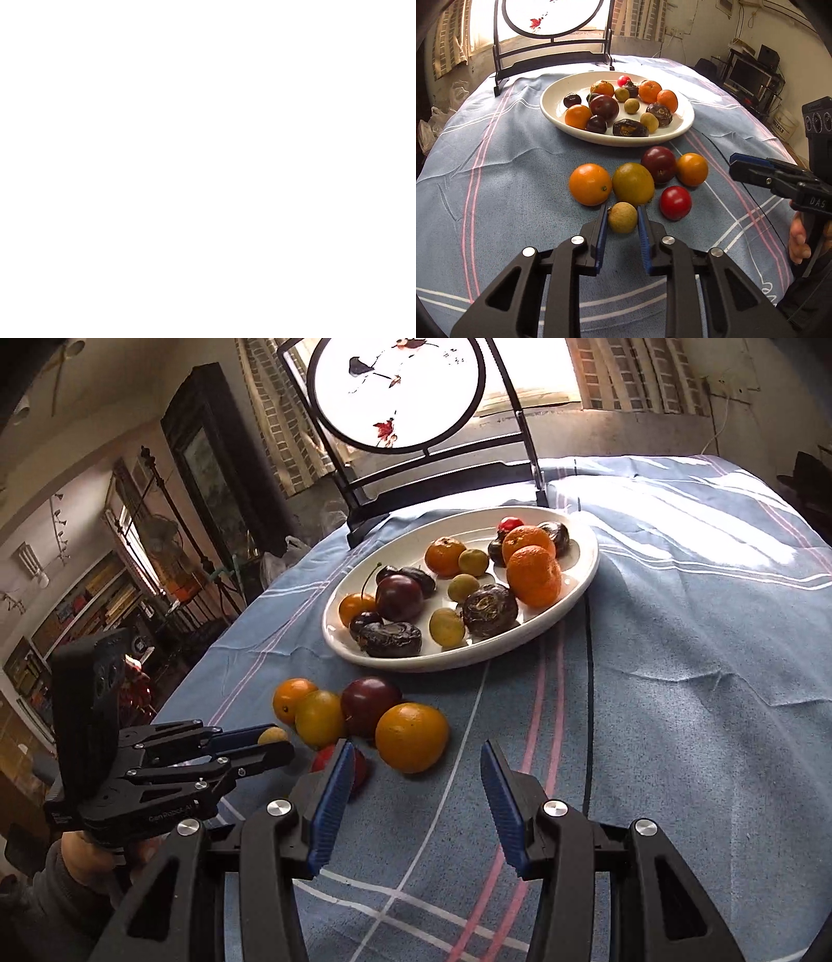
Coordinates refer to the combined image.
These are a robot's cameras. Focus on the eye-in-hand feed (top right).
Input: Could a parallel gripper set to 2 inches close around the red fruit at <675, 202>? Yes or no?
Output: yes
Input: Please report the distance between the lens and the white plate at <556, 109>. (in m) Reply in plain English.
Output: The white plate at <556, 109> sits 0.224 meters from the camera.
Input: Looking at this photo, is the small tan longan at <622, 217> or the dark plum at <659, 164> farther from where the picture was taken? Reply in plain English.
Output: Comparing how far the small tan longan at <622, 217> and the dark plum at <659, 164> are from the camera, the farther is the dark plum.
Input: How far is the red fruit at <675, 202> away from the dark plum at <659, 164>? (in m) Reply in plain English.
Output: Going straight from the red fruit at <675, 202> to the dark plum at <659, 164> covers 0.040 meters.
